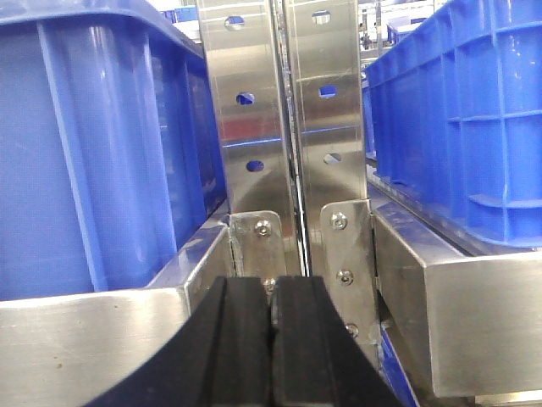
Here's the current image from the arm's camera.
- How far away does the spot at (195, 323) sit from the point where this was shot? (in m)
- 0.088 metres
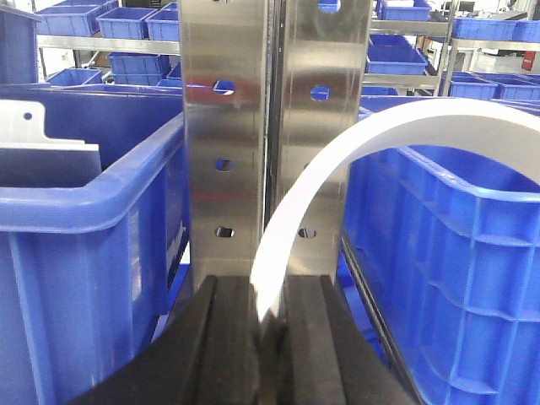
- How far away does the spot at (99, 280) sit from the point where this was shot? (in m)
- 0.221 metres
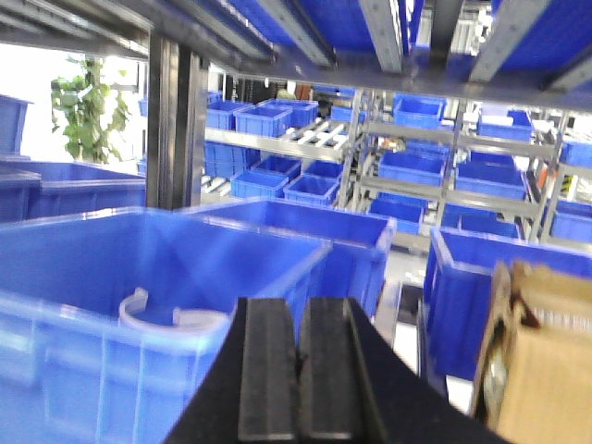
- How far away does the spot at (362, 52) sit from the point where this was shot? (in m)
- 0.985 metres
